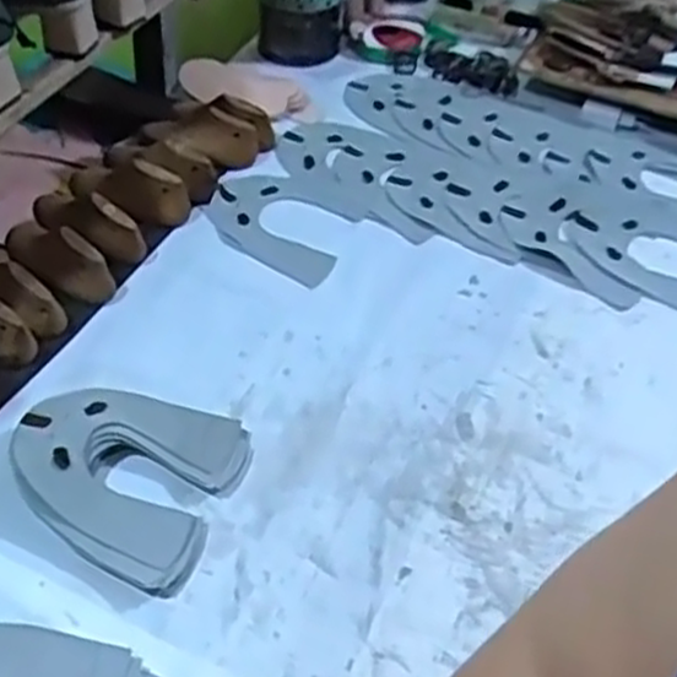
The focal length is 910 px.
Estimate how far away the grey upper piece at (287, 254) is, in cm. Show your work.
Endpoints: (214, 196), (336, 263)
Actual span ~ 14.8 cm
Apparent span = sqrt((336 - 214)**2 + (263 - 196)**2) = 139 px
Distance = focal length * actual span / apparent span = 910 * 14.8 / 139 = 96.9 cm
